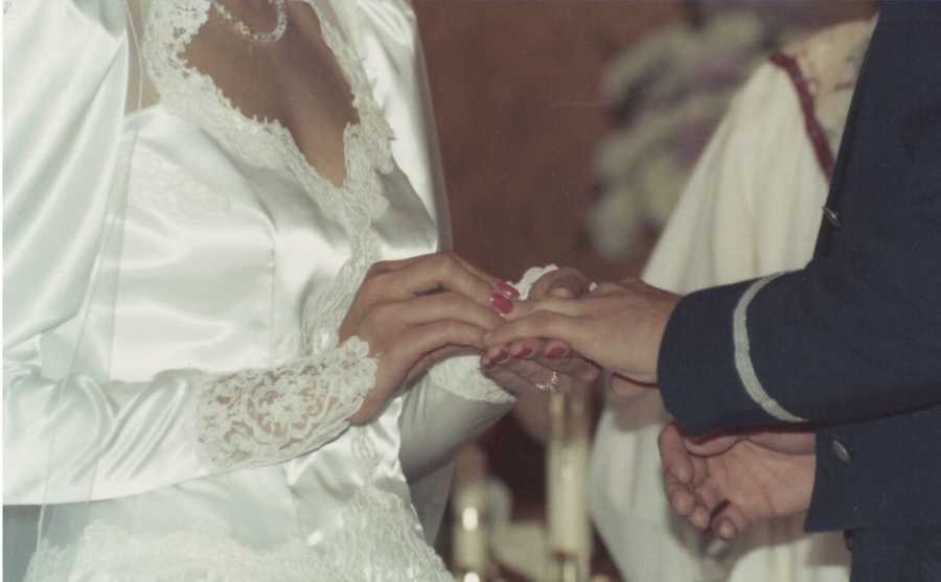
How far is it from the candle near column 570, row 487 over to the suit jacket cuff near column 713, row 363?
103.6cm.
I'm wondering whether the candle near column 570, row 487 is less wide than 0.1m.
Yes.
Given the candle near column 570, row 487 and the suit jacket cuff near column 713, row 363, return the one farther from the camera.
The candle.
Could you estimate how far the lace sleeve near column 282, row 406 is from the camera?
189.5cm.
